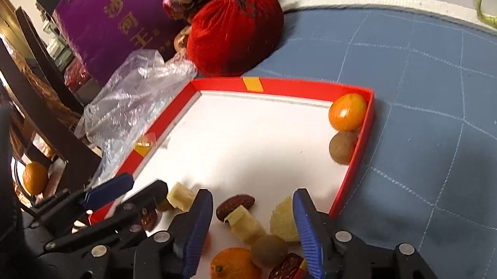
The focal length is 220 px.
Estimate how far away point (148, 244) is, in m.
0.070
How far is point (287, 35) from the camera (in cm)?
30.4
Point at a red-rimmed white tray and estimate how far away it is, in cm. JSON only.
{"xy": [285, 86], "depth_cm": 21.9}
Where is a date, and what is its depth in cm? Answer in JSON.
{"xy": [285, 271], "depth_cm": 11.5}
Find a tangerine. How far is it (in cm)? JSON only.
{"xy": [235, 271], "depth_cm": 11.4}
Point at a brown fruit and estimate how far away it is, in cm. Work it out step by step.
Position in the image: (343, 147)
Edges: (335, 162), (347, 131)
Span in the image = sqrt((347 - 335)^2 + (162 - 131)^2) = 33 px
Physical span ≈ 2.4 cm
Depth = focal length * physical span / span in the image = 220 * 2.4 / 33 = 16.0 cm
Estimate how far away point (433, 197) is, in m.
0.109
